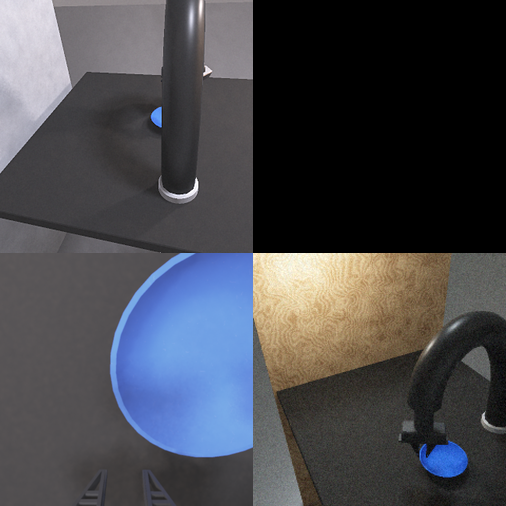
Determine the distance from the surface at x=158, y=421 to the surface at x=50, y=321. [cm] -> Straight line: 9.4 cm.
Estimate depth: the bowl at pixel x=209, y=353. [cm] -> The depth is 15.0 cm.
what is distance of the surface at x=158, y=421 to the camera
[cm] -> The camera is 15.2 cm from the surface at x=158, y=421.
